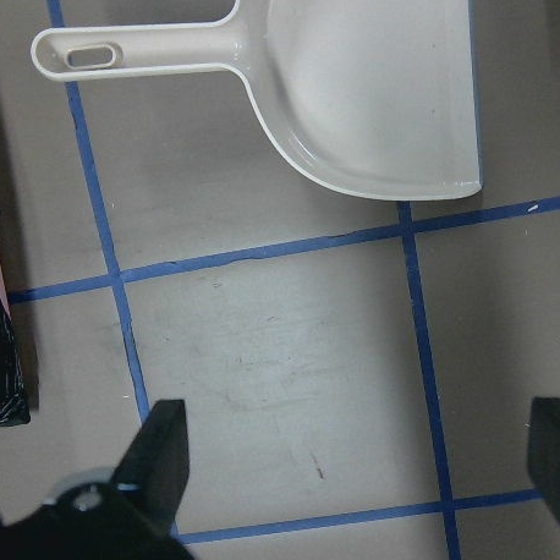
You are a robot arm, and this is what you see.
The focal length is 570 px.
How far across, left or right, is the dustpan handle from the jaws, in centimetres?
Answer: 11.7 cm to the left
Compute the up-down displacement of the dustpan handle from the gripper's pointing axis in the end effector's frame. (in centimetres)
Answer: 13.0 cm up
Determine if the end effector, advanced 50 cm along its pointing direction, would still be short of the dustpan handle. Answer yes or no.
Answer: no
